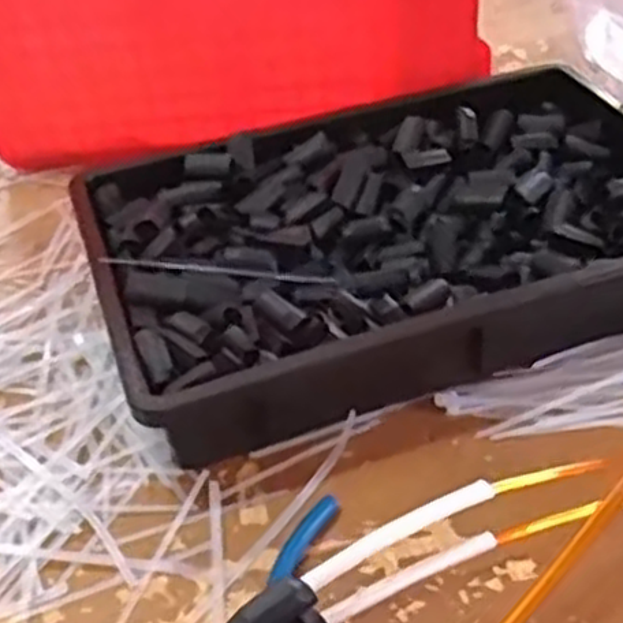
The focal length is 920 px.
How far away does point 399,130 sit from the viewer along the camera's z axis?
2.119 feet

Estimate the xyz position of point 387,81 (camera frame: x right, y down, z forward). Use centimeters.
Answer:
(5.9, -17.5, 71.8)

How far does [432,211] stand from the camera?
0.609 m

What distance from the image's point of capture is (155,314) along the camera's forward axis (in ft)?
1.666

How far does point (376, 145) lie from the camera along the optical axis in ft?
2.118

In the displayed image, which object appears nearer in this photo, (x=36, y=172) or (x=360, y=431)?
(x=360, y=431)

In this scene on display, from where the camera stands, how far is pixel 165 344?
1.581 feet

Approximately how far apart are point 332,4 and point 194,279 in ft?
0.858

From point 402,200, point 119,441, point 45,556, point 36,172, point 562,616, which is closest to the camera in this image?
point 562,616

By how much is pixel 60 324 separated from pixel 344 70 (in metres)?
0.290

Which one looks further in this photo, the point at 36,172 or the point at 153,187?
the point at 36,172

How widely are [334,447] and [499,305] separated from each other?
11.6cm

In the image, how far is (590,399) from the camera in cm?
50.4

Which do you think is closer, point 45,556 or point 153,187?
point 45,556

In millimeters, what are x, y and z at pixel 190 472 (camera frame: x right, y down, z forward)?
(-64, 86, 490)

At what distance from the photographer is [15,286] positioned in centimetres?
63.4

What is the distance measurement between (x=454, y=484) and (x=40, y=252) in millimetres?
356

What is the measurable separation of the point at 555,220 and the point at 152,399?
0.875ft

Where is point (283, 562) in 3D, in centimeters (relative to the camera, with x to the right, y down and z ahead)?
(-1.3, 12.1, 43.9)

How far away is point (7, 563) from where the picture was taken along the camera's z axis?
0.452m

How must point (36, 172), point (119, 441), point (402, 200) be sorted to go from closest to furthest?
point (119, 441) < point (402, 200) < point (36, 172)

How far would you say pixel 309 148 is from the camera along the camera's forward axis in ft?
2.099

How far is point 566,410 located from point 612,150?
0.706ft
